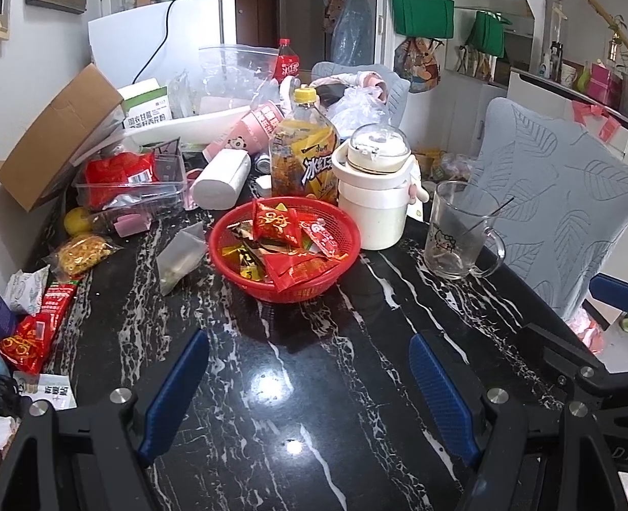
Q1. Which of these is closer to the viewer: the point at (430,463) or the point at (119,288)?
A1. The closer one is the point at (430,463).

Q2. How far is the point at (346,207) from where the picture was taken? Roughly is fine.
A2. 401 mm or so.

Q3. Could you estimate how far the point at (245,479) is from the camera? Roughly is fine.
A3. Around 204 mm.

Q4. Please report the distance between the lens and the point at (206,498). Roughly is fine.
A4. That's 187 mm.

